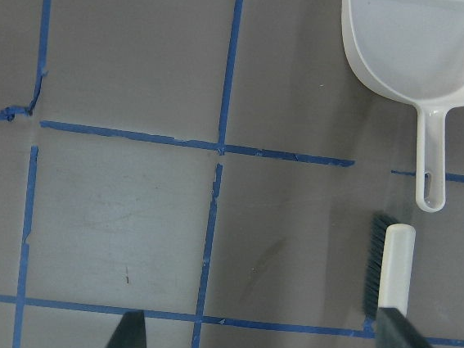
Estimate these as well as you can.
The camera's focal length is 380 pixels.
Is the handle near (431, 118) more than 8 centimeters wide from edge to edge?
no

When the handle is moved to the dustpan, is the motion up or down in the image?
up

